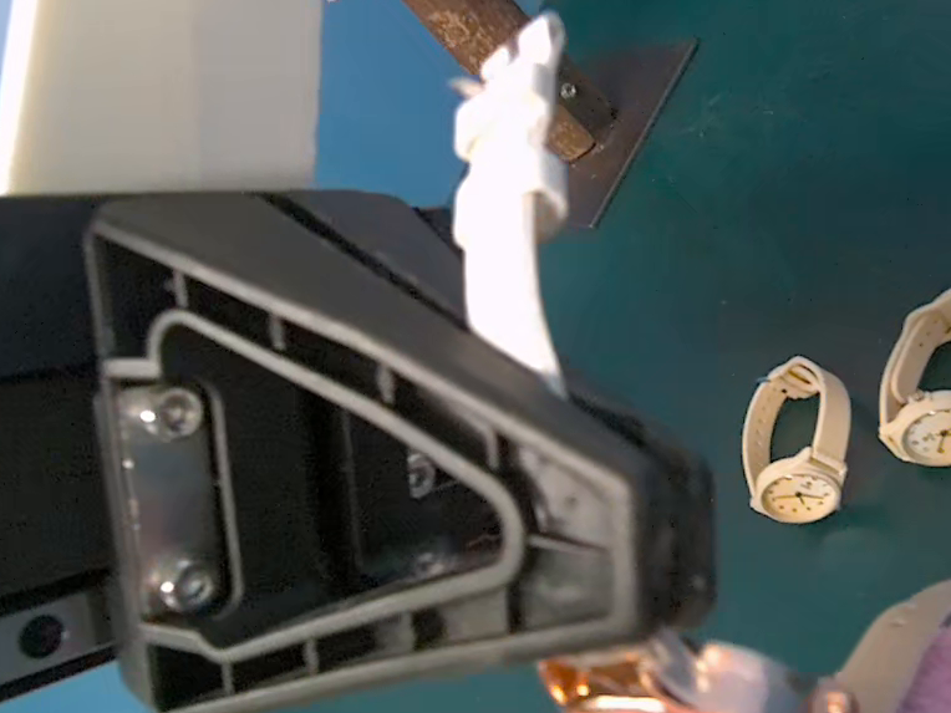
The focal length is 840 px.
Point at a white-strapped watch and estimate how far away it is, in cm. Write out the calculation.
Pixel: (797, 485)
Endpoints: (788, 523), (802, 358)
Size in pixels = √((802 − 788)² + (523 − 358)²) = 166 px
Actual size ≈ 6.9 cm
Distance from the camera = focal length × actual size / size in pixels = 840 × 6.9 / 166 = 34.9 cm
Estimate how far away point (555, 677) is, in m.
0.090
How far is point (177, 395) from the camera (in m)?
0.111
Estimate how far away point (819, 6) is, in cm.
50.5
